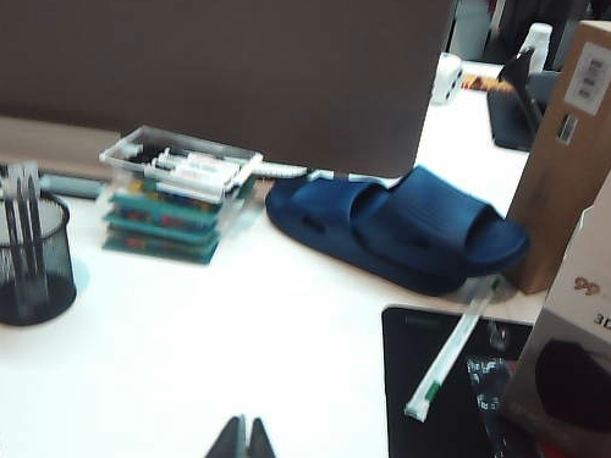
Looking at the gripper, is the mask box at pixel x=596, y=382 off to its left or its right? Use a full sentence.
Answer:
For alignment with the mask box at pixel x=596, y=382, the direction of travel is right.
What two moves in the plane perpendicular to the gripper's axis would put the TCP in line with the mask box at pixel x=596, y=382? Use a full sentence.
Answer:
Move the gripper 22.5 centimeters to the right and 24.0 centimeters down.
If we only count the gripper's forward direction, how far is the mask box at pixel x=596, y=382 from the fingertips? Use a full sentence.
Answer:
In the gripper's forward direction, the gap from the tips to the mask box at pixel x=596, y=382 measures 23.0 centimeters.
